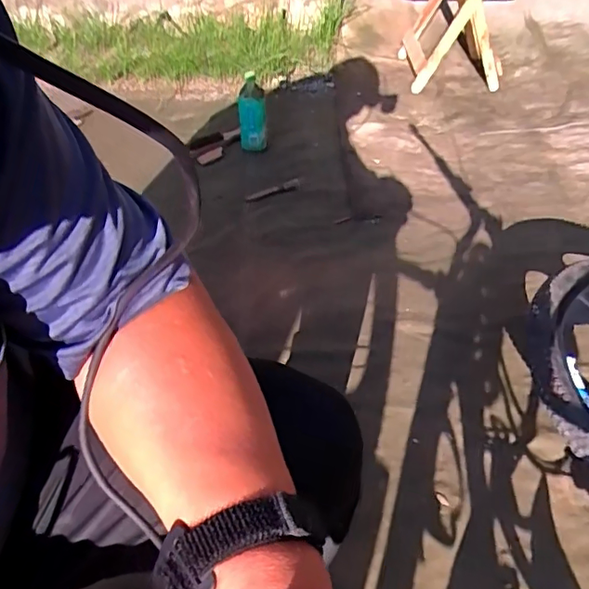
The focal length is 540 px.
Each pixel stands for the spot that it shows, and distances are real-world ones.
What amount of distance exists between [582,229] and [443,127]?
21.45 inches

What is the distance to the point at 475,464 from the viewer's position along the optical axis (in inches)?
34.55

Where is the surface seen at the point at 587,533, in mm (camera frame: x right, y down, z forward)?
(428, 349, 791)

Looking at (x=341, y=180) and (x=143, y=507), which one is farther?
(x=341, y=180)

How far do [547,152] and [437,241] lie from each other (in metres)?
0.46

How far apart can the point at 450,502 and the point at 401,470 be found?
0.09 meters

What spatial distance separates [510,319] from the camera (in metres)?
1.05

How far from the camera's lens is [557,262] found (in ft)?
3.87

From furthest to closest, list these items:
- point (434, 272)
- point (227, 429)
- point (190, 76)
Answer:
point (190, 76) → point (434, 272) → point (227, 429)

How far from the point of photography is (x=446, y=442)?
35.62 inches

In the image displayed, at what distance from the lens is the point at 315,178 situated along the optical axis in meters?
1.51

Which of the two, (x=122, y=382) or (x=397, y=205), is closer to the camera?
(x=122, y=382)

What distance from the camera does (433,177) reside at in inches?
57.34

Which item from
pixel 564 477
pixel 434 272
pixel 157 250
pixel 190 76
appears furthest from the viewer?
pixel 190 76

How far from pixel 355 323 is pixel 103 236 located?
0.85 meters

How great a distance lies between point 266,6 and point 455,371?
2009mm

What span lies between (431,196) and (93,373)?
123.8cm

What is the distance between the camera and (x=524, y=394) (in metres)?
0.96

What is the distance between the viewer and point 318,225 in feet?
4.51

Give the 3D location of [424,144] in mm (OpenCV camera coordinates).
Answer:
(395, -458, 1650)

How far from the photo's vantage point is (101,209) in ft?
0.90

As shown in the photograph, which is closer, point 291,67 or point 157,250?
point 157,250

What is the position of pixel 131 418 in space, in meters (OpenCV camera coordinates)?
(-0.088, 0.067, 0.291)
